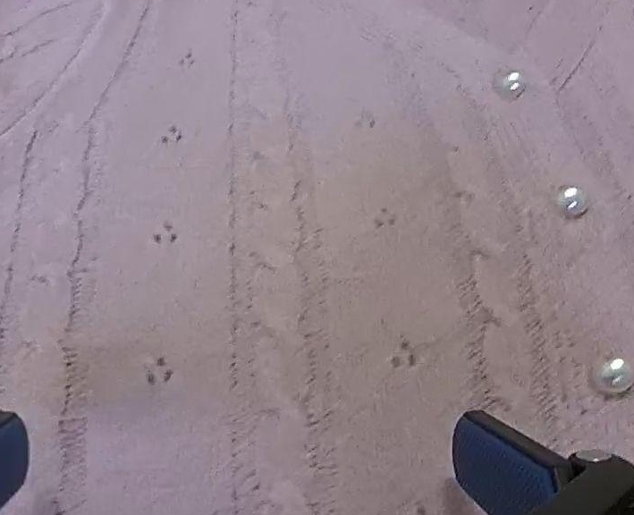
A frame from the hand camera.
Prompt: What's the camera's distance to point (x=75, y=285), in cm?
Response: Estimated at 20.0 cm.

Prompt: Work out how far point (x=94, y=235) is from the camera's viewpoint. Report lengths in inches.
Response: Close to 8.4 in.

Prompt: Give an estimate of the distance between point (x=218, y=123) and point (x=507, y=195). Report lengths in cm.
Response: Looks like 11.0 cm.

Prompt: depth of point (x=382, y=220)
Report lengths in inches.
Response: Its depth is about 8.7 in.

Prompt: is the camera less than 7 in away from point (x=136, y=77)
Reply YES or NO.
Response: NO

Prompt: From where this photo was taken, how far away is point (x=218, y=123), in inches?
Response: It's roughly 9.7 in from the lens.

